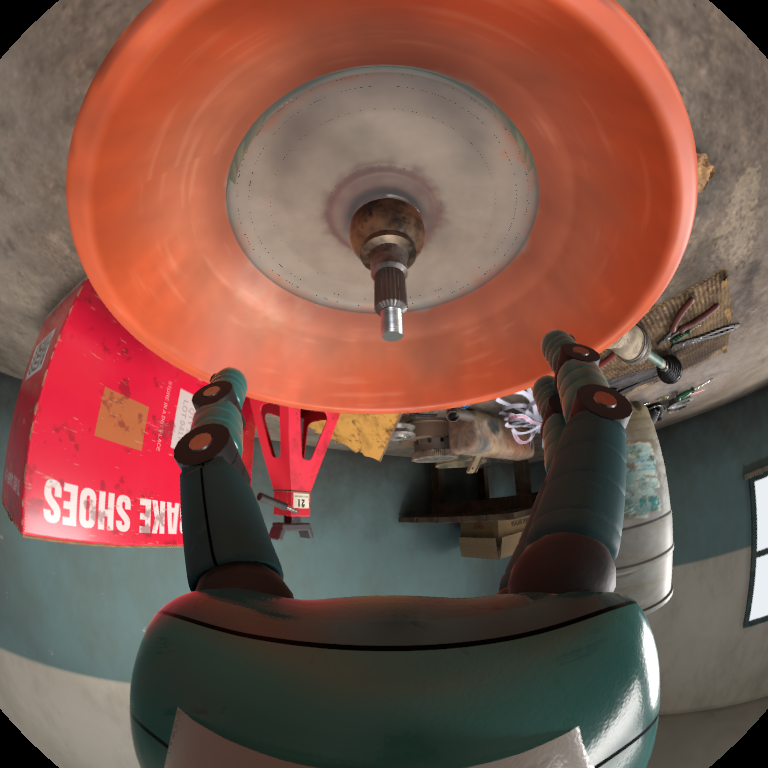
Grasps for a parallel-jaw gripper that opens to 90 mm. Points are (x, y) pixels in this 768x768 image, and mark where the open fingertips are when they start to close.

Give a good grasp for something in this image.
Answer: [[348, 288], [430, 313]]

